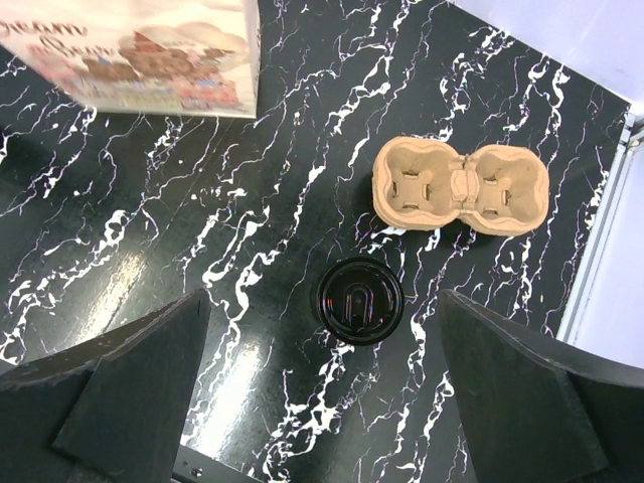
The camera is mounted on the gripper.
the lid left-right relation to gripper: Right.
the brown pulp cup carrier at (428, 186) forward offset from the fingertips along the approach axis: 0.301 m.
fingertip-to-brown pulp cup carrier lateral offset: 0.133 m to the right.
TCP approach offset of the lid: 0.142 m.
